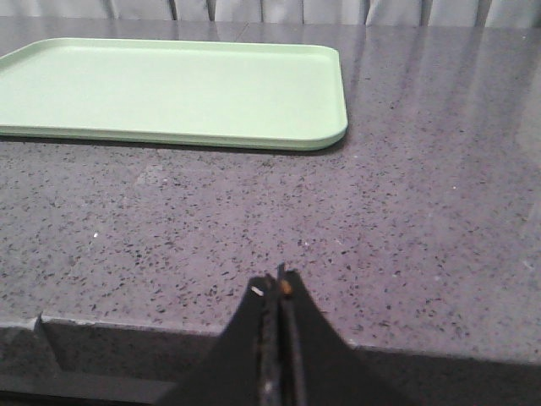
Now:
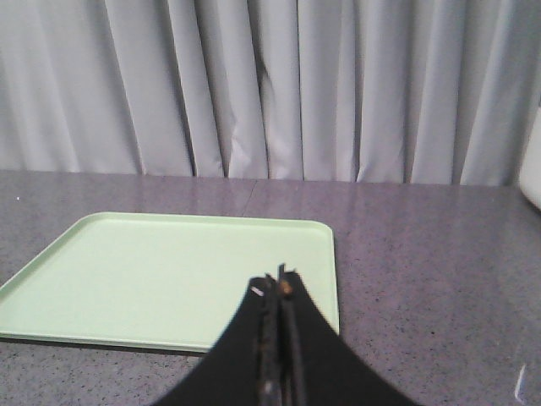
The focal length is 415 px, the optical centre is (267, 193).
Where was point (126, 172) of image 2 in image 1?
[95, 17]
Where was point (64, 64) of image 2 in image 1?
out of view
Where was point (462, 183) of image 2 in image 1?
[488, 26]
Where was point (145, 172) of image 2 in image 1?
[118, 17]
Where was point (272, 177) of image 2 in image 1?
[266, 20]
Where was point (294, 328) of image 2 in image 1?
on the gripper
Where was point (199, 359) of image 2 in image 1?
[174, 151]
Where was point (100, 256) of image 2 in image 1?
[57, 72]
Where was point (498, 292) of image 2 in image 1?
[537, 101]
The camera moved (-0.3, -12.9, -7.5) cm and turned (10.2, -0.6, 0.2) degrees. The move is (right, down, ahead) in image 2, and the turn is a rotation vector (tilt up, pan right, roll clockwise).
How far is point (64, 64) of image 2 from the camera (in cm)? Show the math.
In image 1: out of view, so can't triangulate
Estimated depth ≈ 78.6 cm
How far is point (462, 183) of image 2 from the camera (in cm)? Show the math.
In image 1: (488, 26)
Lens distortion: small
Without the rotation = (488, 26) rotated by (-10.2, 0.6, -0.2) degrees = (481, 106)
Shift in y = 106 - 183 = -77 px
Pixels from centre = 106 - 193 = -87 px
Depth = (focal length × move down - pixels from centre × move ahead) / shift = (415 × (-12.9) - (-87) × (-7.5)) / (-77) = (-5353.5 - 652.5) / (-77) = -6006 / (-77) = 78.0 cm
